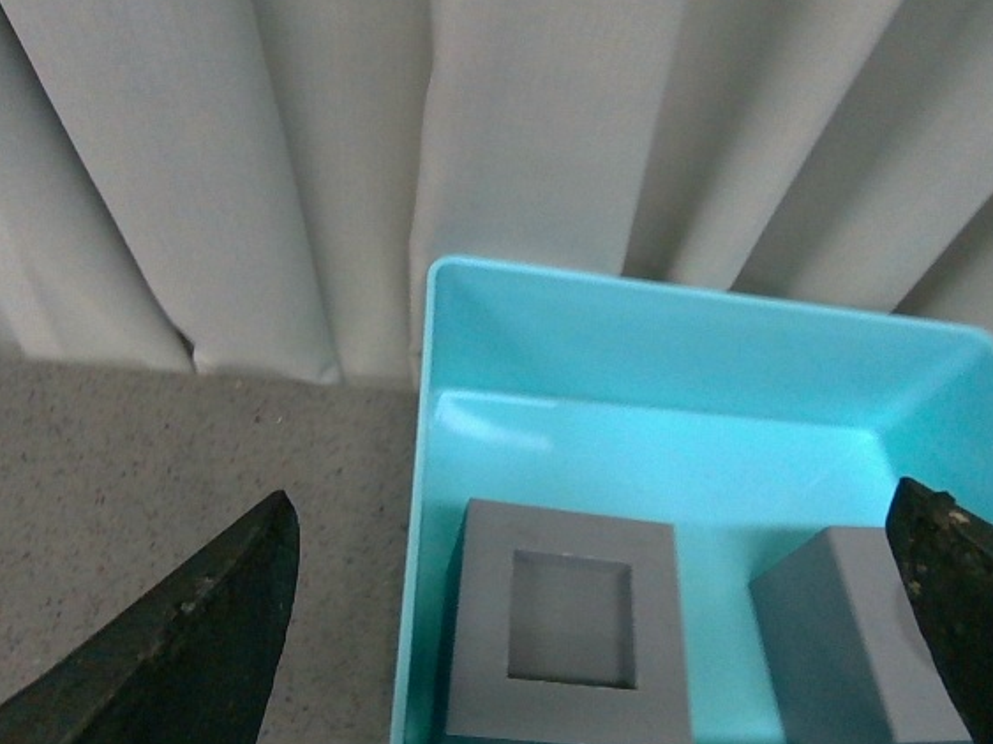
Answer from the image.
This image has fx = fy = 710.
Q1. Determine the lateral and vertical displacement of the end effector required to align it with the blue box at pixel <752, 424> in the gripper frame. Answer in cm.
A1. Right: 14.3 cm; down: 18.6 cm

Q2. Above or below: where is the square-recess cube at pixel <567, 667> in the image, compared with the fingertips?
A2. Below

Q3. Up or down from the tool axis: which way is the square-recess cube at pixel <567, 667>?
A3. Down

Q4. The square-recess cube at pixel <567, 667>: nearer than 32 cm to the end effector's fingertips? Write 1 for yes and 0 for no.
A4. 1

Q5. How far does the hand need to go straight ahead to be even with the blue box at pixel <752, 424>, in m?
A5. 0.304 m

